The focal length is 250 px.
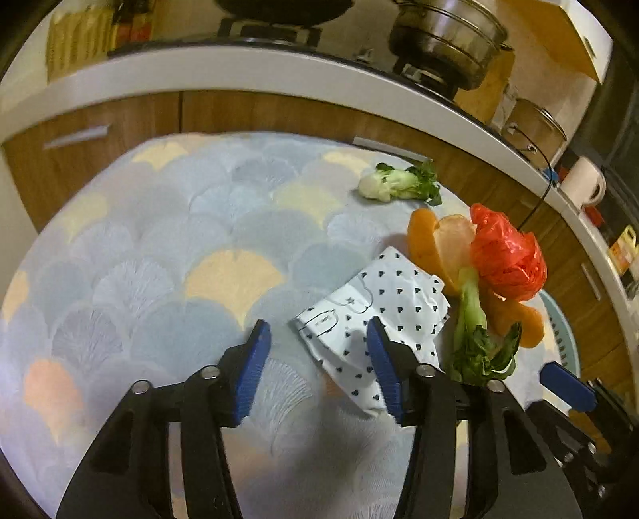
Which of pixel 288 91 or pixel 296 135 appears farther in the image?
pixel 296 135

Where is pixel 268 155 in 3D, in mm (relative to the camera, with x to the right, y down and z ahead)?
(-48, -104, 215)

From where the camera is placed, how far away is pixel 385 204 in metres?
0.23

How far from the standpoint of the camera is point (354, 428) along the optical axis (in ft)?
0.35

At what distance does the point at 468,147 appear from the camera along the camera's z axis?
31.9 centimetres

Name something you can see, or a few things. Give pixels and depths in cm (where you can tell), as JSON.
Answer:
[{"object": "steel pot", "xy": [447, 36]}, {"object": "pastel scalloped cloth", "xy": [159, 279], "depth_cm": 12.2}, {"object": "leafy green stalk", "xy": [475, 331], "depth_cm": 13.0}, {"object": "bok choy stub", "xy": [395, 184], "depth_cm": 21.6}, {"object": "white heart-print paper", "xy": [383, 295], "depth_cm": 14.5}, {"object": "red plastic bag", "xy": [507, 255], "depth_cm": 12.8}]

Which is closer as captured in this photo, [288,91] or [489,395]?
[489,395]

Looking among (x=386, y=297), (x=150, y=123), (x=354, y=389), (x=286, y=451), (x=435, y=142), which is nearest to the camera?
(x=286, y=451)

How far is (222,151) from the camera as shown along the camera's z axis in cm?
20.0

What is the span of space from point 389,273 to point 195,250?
0.406 ft

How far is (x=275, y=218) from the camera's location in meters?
0.17

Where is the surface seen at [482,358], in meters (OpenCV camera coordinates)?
(0.101, 0.058, 0.120)

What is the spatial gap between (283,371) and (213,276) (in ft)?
0.22

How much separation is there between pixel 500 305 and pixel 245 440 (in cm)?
19.0

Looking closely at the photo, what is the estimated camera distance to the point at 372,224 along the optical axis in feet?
0.66

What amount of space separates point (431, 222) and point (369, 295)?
6.6 centimetres

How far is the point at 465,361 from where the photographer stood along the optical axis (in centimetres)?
12.7

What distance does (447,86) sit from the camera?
0.47 m
